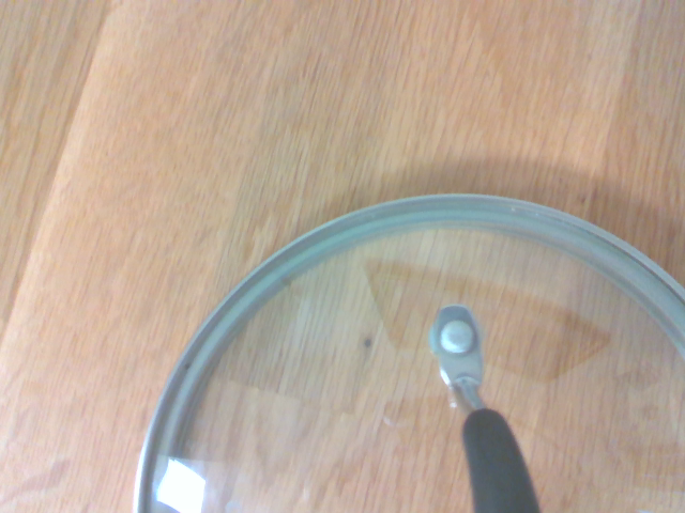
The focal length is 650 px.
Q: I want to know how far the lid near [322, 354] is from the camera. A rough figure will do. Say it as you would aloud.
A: one hundred ninety-two millimetres
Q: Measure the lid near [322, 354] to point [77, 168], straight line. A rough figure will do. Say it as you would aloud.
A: ninety-three millimetres
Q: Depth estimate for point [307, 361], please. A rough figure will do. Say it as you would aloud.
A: one hundred ninety-one millimetres
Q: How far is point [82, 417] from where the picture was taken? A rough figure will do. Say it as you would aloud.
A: one hundred ninety millimetres
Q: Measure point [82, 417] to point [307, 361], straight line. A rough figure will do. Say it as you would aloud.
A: sixty-seven millimetres
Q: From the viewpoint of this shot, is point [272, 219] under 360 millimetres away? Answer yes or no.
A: yes
